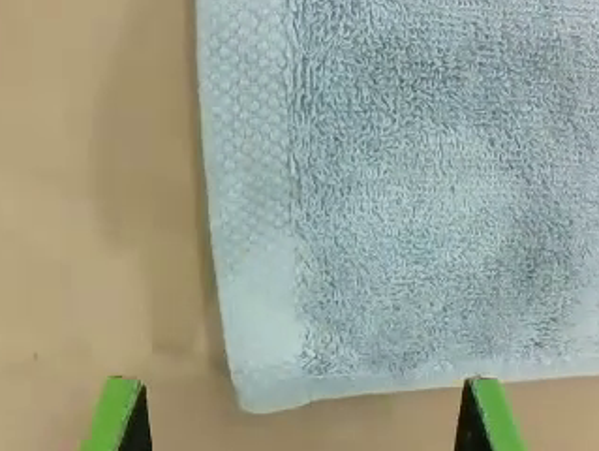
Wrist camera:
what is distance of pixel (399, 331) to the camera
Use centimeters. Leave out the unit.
16.3

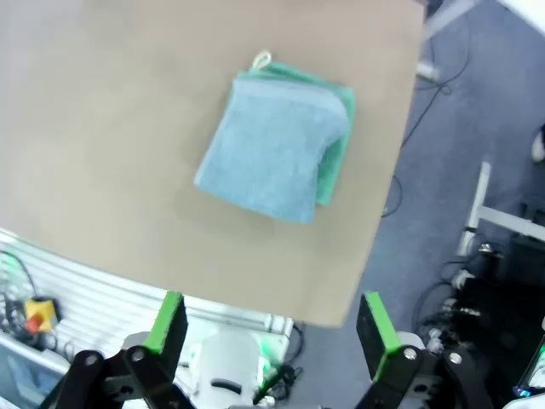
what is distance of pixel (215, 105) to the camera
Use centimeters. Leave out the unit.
44.3

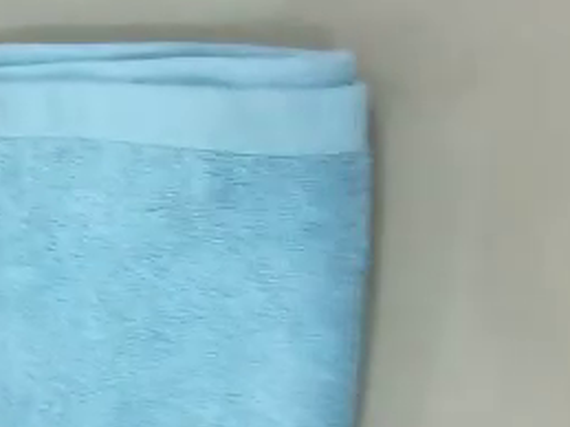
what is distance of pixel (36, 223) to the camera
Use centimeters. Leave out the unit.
27.4

